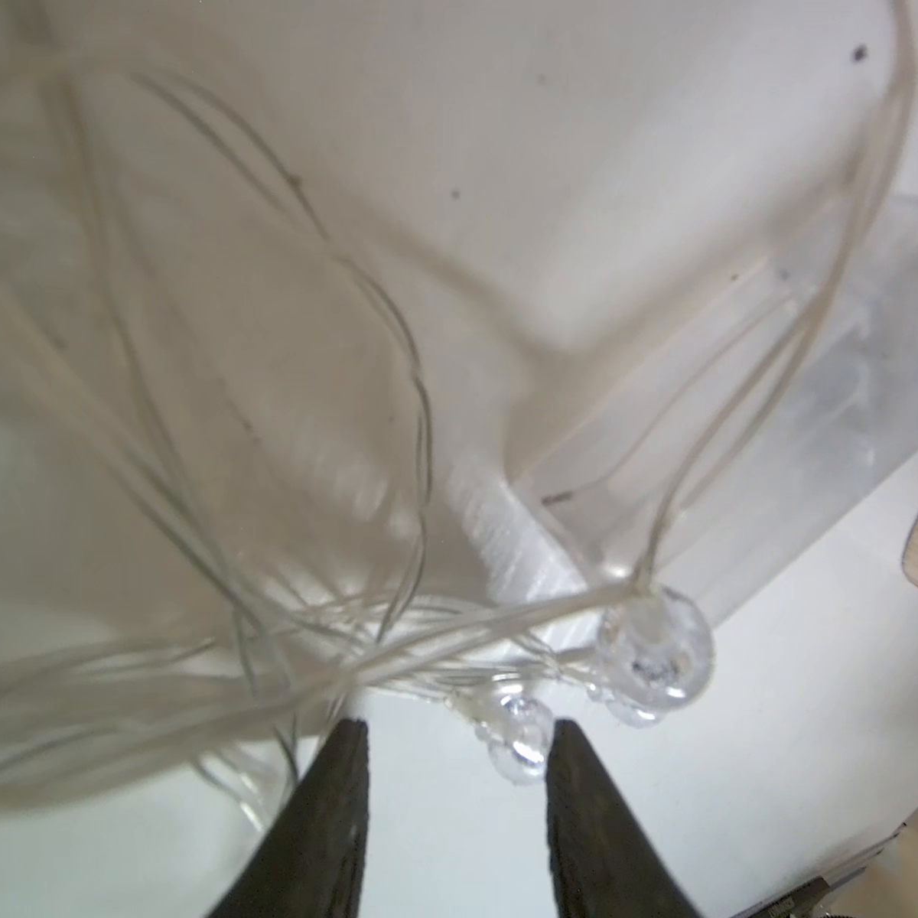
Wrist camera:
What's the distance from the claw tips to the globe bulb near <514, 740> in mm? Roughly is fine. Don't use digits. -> forty-two millimetres
